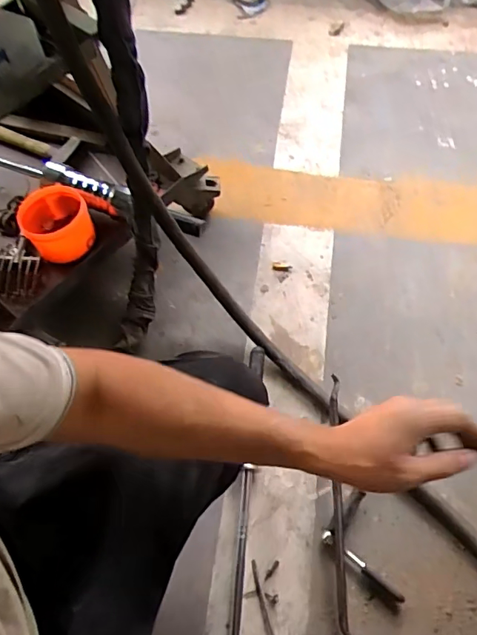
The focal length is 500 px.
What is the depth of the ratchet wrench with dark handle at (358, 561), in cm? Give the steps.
Edges: (323, 531), (399, 604)
Physical size ≈ 15.9 cm
Size in the image = √((399 - 323)² + (604 - 531)²) = 105 px
Distance from the camera = focal length · physical size / size in the image = 500 · 15.9 / 105 = 75.7 cm
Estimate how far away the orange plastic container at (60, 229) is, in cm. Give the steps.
Edges: (56, 184), (56, 264)
Physical size ≈ 13.8 cm
Size in the image = 264 - 184 = 80 px
Distance from the camera = focal length · physical size / size in the image = 500 · 13.8 / 80 = 86.2 cm
